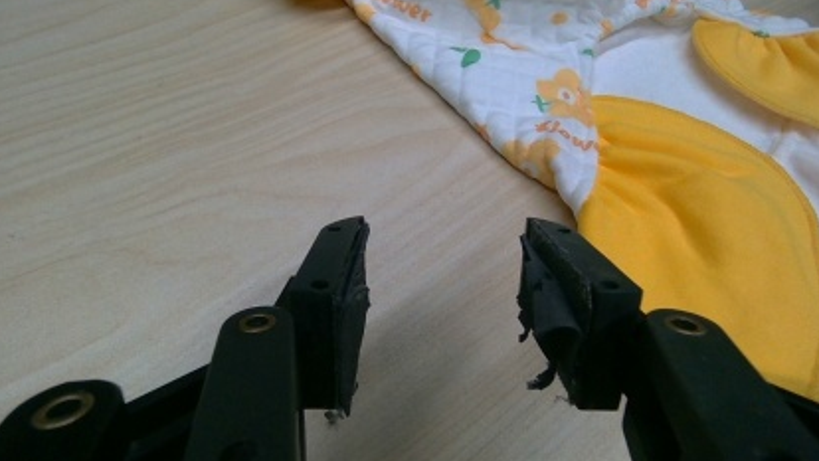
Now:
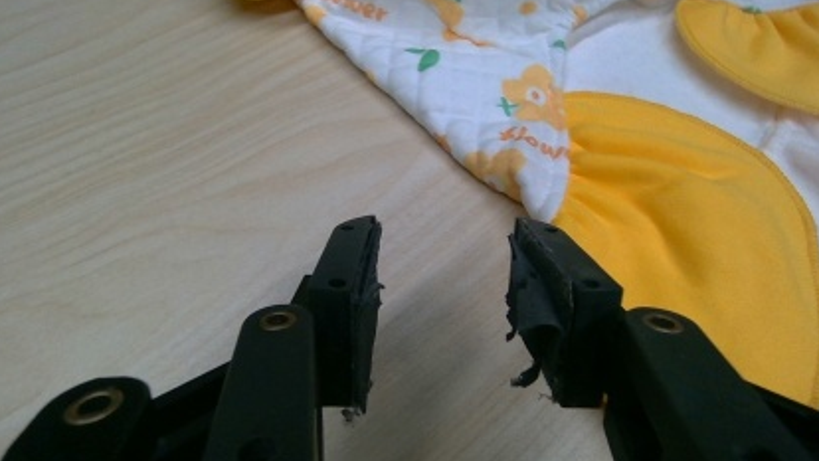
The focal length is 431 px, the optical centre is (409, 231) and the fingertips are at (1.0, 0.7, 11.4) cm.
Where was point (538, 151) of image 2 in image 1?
[570, 143]
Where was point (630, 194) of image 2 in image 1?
[652, 185]
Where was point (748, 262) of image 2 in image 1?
[759, 248]
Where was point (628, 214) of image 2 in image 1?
[650, 202]
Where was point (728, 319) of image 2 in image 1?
[742, 298]
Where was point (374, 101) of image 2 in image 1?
[419, 92]
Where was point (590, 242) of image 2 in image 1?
[617, 224]
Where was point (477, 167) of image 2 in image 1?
[514, 154]
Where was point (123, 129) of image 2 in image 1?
[188, 102]
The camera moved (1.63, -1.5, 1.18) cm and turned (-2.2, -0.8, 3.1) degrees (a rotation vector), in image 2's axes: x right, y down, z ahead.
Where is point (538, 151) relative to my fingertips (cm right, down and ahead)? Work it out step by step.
Match in image 1: (570, 143)
Lens distortion: small
Without the rotation = (570, 143) rotated by (2.2, 0.8, -3.1) degrees = (573, 116)
Shift in x = 573 - 538 = 35 px
Pixels from centre = 573 - 409 = 164 px
Depth = (focal length * move right - pixels from centre * move ahead) / shift = (431 * 1.63 - 164 * 1.18) / 35 = (702.53 - 193.52) / 35 = 509.01 / 35 = 14.5 cm
Right of the camera = (x - centre x) * depth / focal length = (538 - 409) * 14.5 / 431 = 4.3 cm
Down from the camera = (y - centre y) * depth / focal length = (151 - 231) * 14.5 / 431 = -2.7 cm
From the fingertips = (right, down, depth) - fingertips = (4.3, -2.7, 14.5) - (1.0, 0.7, 11.4) = (3.3, -3.4, 3.1) cm
Would closing now pinch that exact spot? no
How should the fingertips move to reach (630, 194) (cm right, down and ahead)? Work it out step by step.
Match in image 1: (652, 185)
Lens distortion: small
Without the rotation = (652, 185) rotated by (2.2, 0.8, -3.1) degrees = (658, 154)
Shift in y = 154 - 194 = -40 px
Pixels from centre = 154 - 231 = -77 px
Depth = (focal length * move down - pixels from centre * move ahead) / shift = (431 * (-1.5) - (-77) * 1.18) / (-40) = (-646.5 - (-90.86)) / (-40) = -555.64 / (-40) = 13.9 cm
Right of the camera = (x - centre x) * depth / focal length = (630 - 409) * 13.9 / 431 = 7.1 cm
Down from the camera = (y - centre y) * depth / focal length = (194 - 231) * 13.9 / 431 = -1.2 cm
From the fingertips = (right, down, depth) - fingertips = (7.1, -1.2, 13.9) - (1.0, 0.7, 11.4) = (6.1, -1.9, 2.5) cm
Would closing now pinch that exact spot? no
